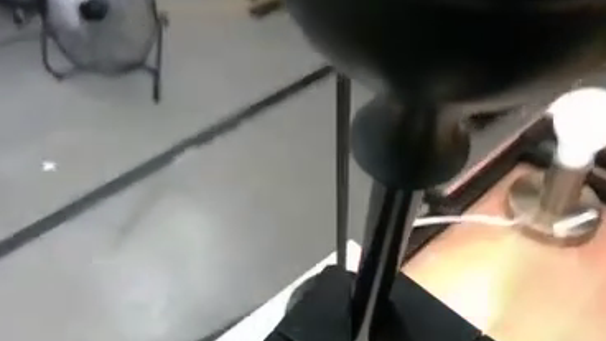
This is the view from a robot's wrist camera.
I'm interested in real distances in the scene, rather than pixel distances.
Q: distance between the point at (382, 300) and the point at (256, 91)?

Roughly 7.4 feet in a straight line.

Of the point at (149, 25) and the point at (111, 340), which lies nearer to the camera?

It looks like the point at (111, 340) is nearer.

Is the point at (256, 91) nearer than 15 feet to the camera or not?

yes

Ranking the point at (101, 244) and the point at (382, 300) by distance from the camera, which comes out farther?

That would be the point at (101, 244).

